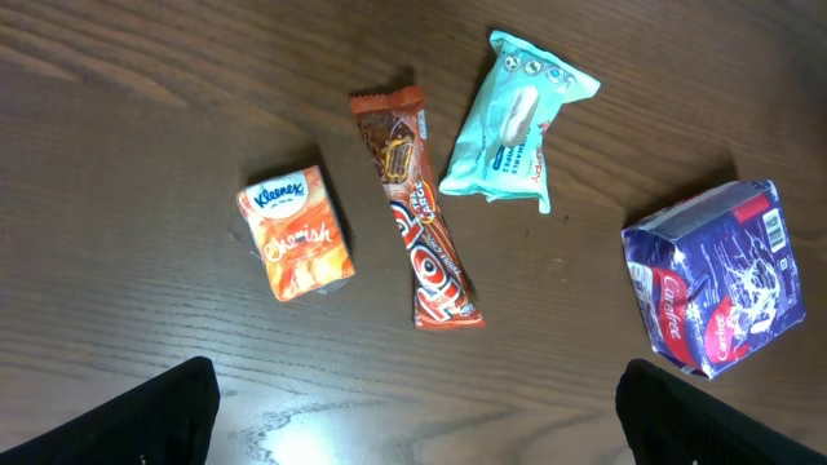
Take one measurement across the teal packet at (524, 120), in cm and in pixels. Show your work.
Physical size ≈ 10.9 cm
Opposite edges: (498, 199), (547, 52)
Size in pixels = √((547 - 498)² + (199 - 52)²) = 155 px
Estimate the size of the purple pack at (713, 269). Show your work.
Physical size ≈ 13.3 cm
Opposite edges: (693, 198), (740, 358)
Size in pixels = √((740 - 693)² + (358 - 198)²) = 167 px
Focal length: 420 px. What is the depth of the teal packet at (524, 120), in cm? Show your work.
Distance = focal length · physical size / size in pixels = 420 · 10.9 / 155 = 29.5 cm
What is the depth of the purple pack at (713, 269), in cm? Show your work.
Distance = focal length · physical size / size in pixels = 420 · 13.3 / 167 = 33.4 cm
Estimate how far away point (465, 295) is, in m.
0.29
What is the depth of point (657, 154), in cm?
36.6
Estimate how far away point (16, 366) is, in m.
0.25
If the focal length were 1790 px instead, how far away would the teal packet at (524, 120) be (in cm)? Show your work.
Distance = focal length · physical size / size in pixels = 1790 · 10.9 / 155 = 125.9 cm
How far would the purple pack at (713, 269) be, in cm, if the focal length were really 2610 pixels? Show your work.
Distance = focal length · physical size / size in pixels = 2610 · 13.3 / 167 = 207.9 cm
